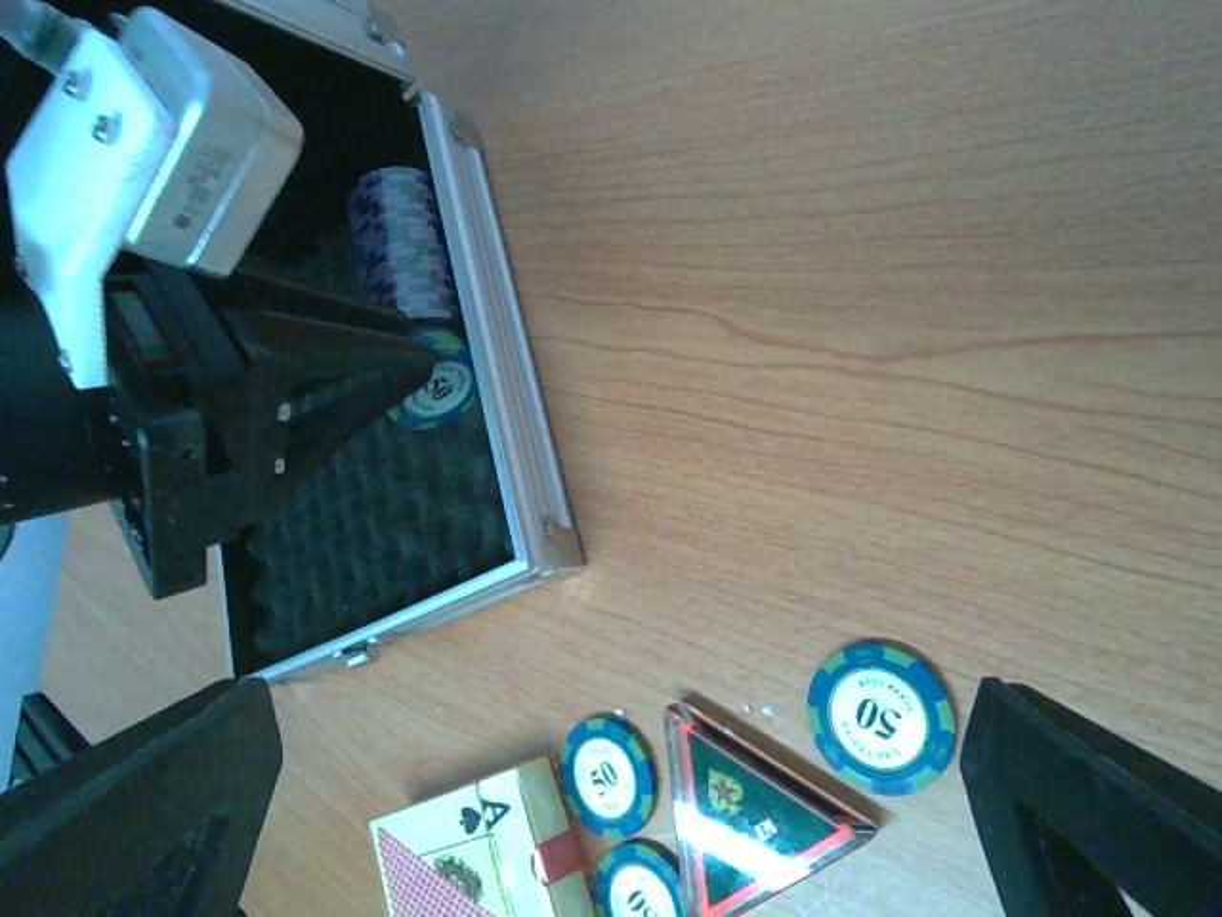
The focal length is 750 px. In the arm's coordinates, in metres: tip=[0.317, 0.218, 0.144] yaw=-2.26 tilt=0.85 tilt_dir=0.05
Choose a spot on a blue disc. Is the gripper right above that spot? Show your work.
Blue disc: pixel (881, 707)
Going straight down, the gripper lands at: (922, 642)
Offset right in the picture ~ -0.011 m
Offset up in the picture ~ -0.018 m
Picture right, in the arm's axes = (cos(yaw), sin(yaw)) = (cos(-2.26), sin(-2.26)) = (-0.636, -0.772)
Picture up, in the arm's axes = (-sin(yaw), cos(yaw)) = (0.772, -0.636)
Move = offset right * picture right + offset up * picture up = -0.011 * (-0.636, -0.772) + (-0.018) * (0.772, -0.636) = (-0.007, 0.020) m
New position = tip + move = (0.317, 0.218) + (-0.007, 0.020) = (0.310, 0.238) m
Length of the move = sqrt((-0.007)**2 + 0.020**2) = 0.021 m
Lined up (within 0.02 m)? 0.021 >= 0.02, so no
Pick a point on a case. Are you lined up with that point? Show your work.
Case: pixel (333, 58)
Going straight down, the gripper lands at: (922, 642)
Offset right in the picture ~ -0.181 m
Offset up in the picture ~ 0.205 m
Picture right, in the arm's axes = (cos(yaw), sin(yaw)) = (cos(-2.26), sin(-2.26)) = (-0.636, -0.772)
Picture up, in the arm's axes = (-sin(yaw), cos(yaw)) = (0.772, -0.636)
Move = offset right * picture right + offset up * picture up = -0.181 * (-0.636, -0.772) + 0.205 * (0.772, -0.636) = (0.273, 0.009) m
New position = tip + move = (0.317, 0.218) + (0.273, 0.009) = (0.590, 0.227) m
Length of the move = sqrt(0.273**2 + 0.009**2) = 0.273 m
Lined up (within 0.02 m)? 0.273 >= 0.02, so no
